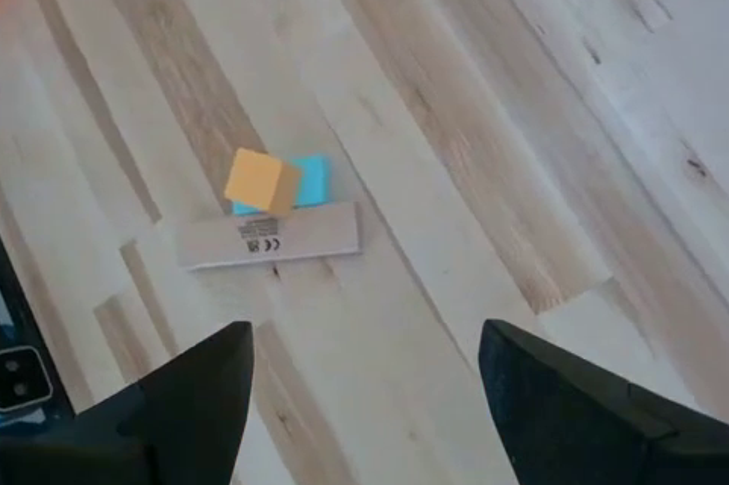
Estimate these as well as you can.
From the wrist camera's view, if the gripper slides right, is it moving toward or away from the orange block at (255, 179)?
Away from.
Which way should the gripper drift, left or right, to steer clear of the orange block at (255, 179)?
Right.
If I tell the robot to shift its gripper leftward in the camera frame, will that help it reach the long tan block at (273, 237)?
Yes.
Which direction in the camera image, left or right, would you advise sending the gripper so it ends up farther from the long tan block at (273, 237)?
Right.
